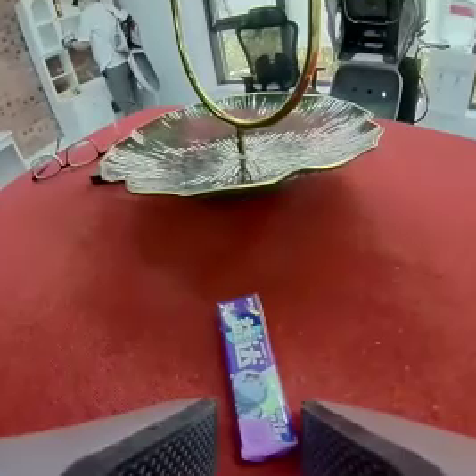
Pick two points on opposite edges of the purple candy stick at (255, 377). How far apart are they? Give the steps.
True size ≈ 2.1 cm
Edge pixels: (230, 383), (279, 373)
Apparent size = √((279 - 230)² + (383 - 373)²) = 50 px
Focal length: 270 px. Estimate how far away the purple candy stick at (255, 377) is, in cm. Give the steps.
Depth = focal length · true size / apparent size = 270 · 2.1 / 50 = 11.3 cm
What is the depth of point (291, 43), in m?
1.92
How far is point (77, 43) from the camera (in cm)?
209.8
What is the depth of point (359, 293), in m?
0.15
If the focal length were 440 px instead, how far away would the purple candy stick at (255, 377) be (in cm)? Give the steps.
Depth = focal length · true size / apparent size = 440 · 2.1 / 50 = 18.5 cm
